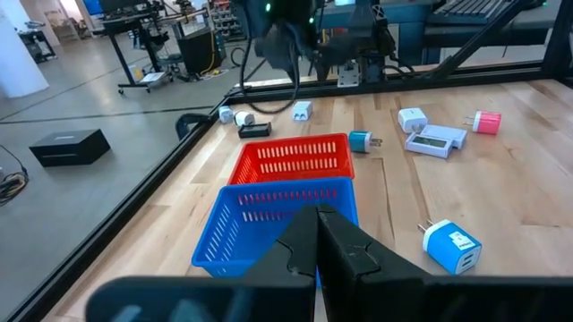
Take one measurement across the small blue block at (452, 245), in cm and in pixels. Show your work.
Physical size ≈ 3.7 cm
Opposite edges: (438, 261), (464, 232)
Size in the image = √((464 − 438)² + (261 − 232)²) = 39 px
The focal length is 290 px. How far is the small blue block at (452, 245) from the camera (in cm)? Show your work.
Depth = focal length × physical size / size in the image = 290 × 3.7 / 39 = 27.5 cm
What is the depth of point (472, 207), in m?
0.336
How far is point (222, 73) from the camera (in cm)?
391.1
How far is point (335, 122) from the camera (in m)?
0.579
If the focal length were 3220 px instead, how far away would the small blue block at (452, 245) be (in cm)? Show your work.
Depth = focal length × physical size / size in the image = 3220 × 3.7 / 39 = 305.5 cm
